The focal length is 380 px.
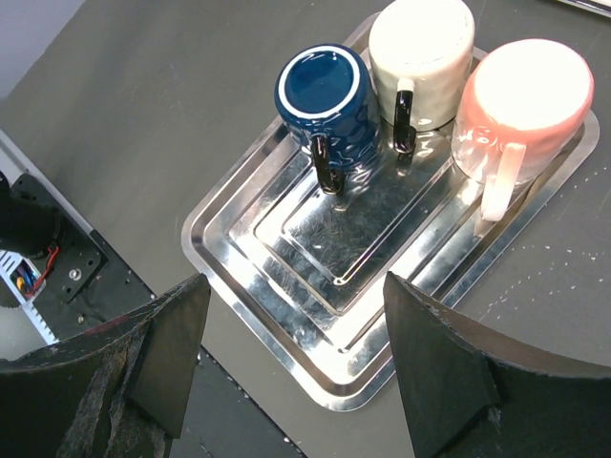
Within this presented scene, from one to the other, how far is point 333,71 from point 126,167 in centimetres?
29.5

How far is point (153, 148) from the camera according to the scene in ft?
1.506

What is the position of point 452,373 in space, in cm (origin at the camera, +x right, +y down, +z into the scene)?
(3.3, 3.2, 8.4)

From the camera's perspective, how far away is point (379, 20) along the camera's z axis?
1.022 ft

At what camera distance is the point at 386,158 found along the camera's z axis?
370mm

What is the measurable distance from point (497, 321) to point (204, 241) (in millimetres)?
292

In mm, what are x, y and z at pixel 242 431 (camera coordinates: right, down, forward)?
(-58, 184, 342)

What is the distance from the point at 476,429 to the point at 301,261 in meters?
0.298

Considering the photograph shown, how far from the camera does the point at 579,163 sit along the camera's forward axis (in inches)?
12.30

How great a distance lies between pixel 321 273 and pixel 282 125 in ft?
0.550

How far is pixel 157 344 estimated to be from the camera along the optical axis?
94mm

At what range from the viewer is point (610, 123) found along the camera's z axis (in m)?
0.322

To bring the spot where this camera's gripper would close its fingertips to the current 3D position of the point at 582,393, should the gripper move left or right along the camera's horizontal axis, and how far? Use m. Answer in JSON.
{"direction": "right", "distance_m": 0.039}

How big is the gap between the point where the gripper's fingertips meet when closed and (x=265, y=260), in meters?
0.232

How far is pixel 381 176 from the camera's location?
367mm

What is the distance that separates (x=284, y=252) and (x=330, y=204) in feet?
0.219

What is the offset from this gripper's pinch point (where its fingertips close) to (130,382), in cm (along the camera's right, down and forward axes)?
(-3.4, 1.2, -6.9)

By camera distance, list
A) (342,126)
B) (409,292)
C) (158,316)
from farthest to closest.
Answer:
(342,126) > (409,292) > (158,316)

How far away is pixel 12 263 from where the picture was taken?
0.474 m

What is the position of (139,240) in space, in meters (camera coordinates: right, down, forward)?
(-0.191, 0.010, 0.431)

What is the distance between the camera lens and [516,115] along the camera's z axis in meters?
0.256

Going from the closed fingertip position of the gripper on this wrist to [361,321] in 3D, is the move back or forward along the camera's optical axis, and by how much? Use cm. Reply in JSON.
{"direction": "forward", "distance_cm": 19.0}

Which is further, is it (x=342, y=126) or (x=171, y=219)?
(x=171, y=219)

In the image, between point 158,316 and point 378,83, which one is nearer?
point 158,316

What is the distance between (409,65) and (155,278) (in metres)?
0.330

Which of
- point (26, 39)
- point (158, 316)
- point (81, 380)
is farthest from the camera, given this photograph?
point (26, 39)

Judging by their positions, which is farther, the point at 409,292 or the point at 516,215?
the point at 516,215
